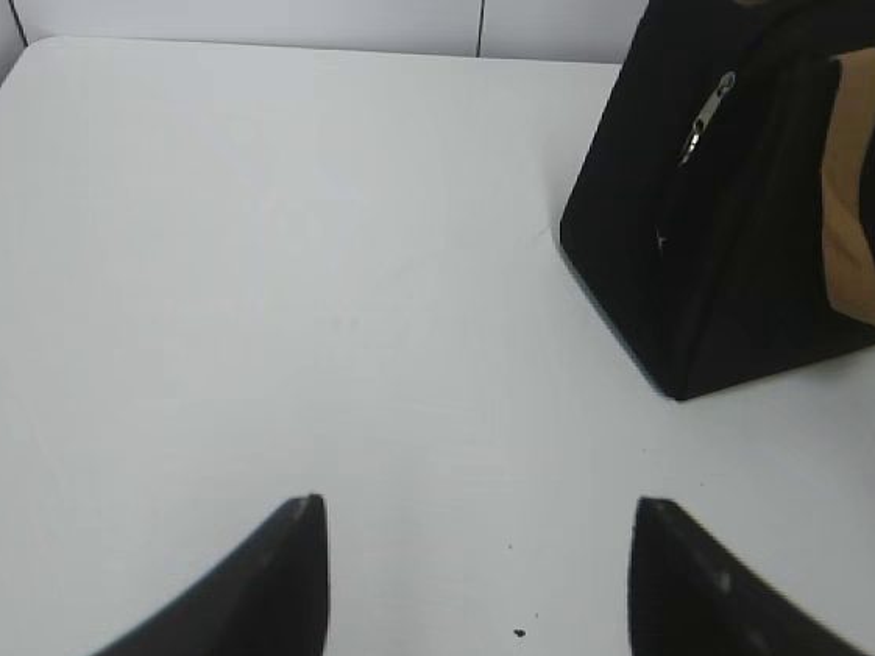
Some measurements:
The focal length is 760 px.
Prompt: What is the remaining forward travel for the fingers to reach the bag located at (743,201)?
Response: ~0.255 meters

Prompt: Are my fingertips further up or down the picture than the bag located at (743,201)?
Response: down

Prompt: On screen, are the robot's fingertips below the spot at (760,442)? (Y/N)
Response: Y

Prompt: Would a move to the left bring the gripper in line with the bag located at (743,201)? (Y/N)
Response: N

